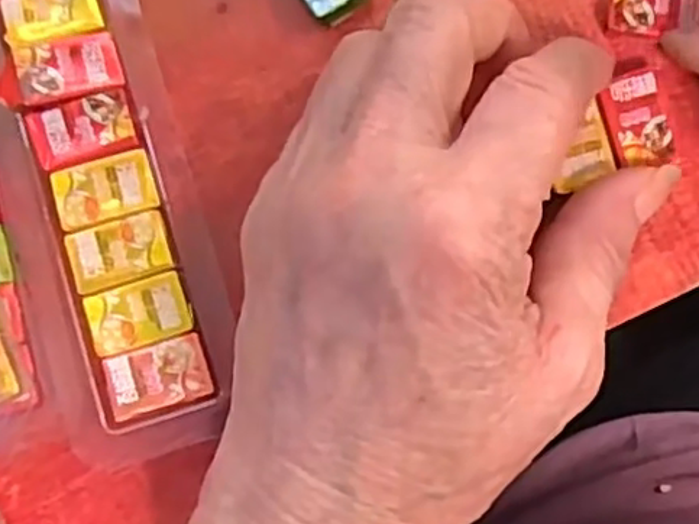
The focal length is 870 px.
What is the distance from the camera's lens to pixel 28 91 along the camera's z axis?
0.767 ft

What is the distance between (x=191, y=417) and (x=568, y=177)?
0.12 m

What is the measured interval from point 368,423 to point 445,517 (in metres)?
0.03

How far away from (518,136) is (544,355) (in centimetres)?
4.7

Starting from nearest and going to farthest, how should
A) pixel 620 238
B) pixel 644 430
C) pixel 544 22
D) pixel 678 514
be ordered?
1. pixel 620 238
2. pixel 544 22
3. pixel 678 514
4. pixel 644 430

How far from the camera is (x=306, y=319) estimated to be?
0.18 m

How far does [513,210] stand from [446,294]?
2.2 cm

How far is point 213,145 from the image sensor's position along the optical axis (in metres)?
0.23

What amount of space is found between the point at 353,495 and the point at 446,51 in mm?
95

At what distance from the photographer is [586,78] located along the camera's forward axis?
0.19 meters

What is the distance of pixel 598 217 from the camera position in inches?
7.98

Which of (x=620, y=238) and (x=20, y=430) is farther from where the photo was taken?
(x=20, y=430)

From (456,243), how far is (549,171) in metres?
0.03

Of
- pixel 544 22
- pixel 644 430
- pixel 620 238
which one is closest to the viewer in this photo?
pixel 620 238

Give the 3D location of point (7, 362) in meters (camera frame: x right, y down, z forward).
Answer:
(-0.086, 0.025, 0.229)

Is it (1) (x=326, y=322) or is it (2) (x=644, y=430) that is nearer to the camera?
(1) (x=326, y=322)

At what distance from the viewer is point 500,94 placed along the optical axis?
185 millimetres

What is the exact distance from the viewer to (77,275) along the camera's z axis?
0.23m

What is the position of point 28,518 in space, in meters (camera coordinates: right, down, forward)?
(-0.085, 0.068, 0.242)

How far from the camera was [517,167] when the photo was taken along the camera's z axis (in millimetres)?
173

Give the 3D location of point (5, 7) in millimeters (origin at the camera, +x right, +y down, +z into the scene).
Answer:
(-91, -68, 241)

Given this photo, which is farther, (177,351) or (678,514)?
(678,514)

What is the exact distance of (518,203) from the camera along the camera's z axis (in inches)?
6.74
